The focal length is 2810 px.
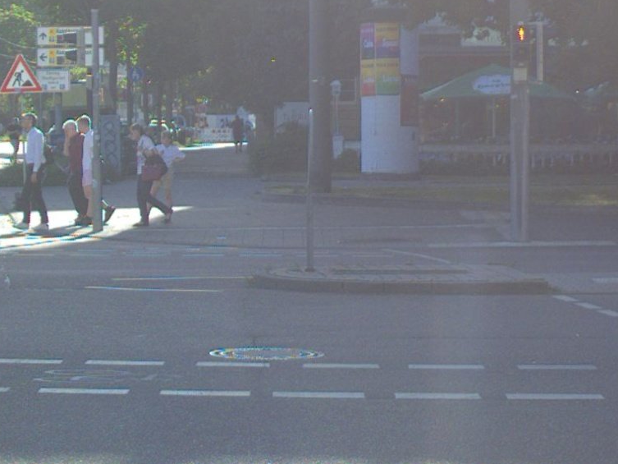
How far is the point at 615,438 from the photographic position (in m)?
14.4

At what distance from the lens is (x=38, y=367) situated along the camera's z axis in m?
17.9

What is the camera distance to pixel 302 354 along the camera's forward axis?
62.7 ft

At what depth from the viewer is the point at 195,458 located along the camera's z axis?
44.1 ft
